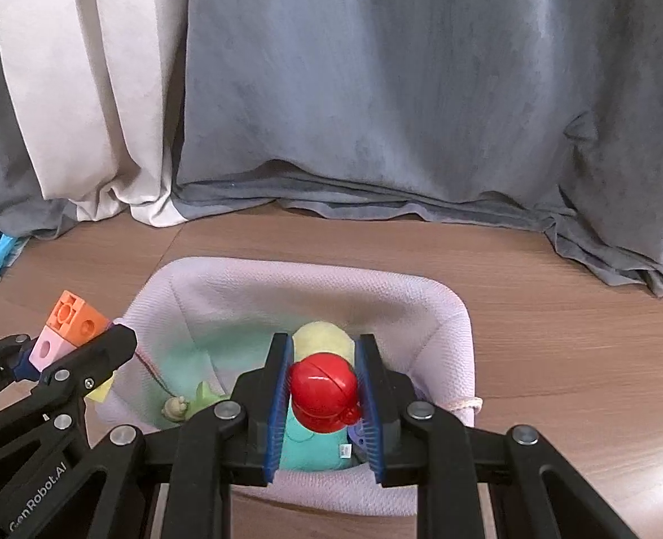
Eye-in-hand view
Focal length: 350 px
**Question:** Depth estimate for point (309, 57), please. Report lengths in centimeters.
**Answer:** 30.3 centimeters

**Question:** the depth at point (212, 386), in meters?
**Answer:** 0.270 meters

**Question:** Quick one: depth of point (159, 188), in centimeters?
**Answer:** 45.4 centimeters

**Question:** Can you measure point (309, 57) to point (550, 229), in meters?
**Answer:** 0.374 meters

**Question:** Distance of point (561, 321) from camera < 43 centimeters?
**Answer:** yes

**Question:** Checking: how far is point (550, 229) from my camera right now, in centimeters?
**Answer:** 40.4 centimeters

